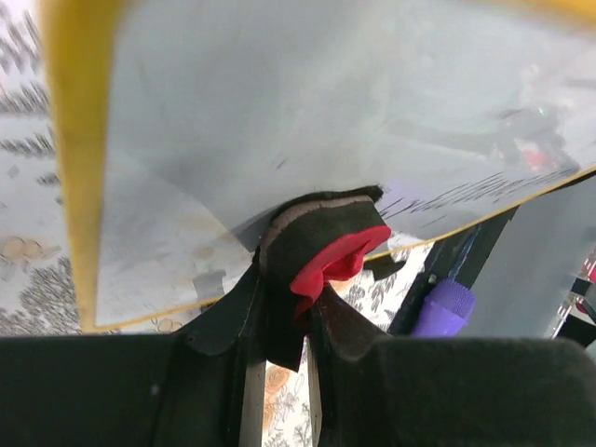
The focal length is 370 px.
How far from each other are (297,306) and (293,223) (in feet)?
0.085

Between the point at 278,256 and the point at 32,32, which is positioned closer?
the point at 278,256

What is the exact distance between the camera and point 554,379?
1.24 inches

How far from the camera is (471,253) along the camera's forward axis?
42.8 centimetres

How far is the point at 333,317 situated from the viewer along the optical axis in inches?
3.52

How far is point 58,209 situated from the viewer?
180 millimetres

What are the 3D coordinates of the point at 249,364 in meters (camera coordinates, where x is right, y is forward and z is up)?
(-0.008, 0.071, -0.027)

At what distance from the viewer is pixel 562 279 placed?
65.2 centimetres

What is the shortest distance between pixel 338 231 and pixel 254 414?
49 millimetres

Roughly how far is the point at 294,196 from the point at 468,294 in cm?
34.0

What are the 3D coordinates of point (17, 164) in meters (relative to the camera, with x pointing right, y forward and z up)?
(-0.125, 0.165, 0.029)

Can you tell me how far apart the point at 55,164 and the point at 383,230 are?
159 mm

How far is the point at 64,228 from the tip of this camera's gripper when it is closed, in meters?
0.120

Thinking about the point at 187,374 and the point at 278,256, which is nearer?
the point at 187,374

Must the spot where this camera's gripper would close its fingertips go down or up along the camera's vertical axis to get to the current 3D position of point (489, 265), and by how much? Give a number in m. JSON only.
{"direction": "down", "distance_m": 0.032}

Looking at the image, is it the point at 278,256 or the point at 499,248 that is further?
the point at 499,248

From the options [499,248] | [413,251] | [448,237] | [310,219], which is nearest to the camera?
[310,219]

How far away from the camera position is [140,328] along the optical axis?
22.3 cm

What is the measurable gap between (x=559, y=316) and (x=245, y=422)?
84.8 cm

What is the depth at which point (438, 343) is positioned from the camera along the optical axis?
0.111ft

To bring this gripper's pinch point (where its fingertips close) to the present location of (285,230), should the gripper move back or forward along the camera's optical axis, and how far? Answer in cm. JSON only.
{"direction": "back", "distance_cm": 4.9}

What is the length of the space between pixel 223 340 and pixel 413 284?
0.341m

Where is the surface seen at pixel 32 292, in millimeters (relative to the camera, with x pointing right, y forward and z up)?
(-132, 185, -34)

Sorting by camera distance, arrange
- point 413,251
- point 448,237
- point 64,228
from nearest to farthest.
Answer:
point 64,228 → point 413,251 → point 448,237

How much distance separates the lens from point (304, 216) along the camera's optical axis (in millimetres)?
100

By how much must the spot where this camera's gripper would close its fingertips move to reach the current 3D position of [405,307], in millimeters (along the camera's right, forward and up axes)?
(123, 237, -68)

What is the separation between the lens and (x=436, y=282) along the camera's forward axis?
40.5cm
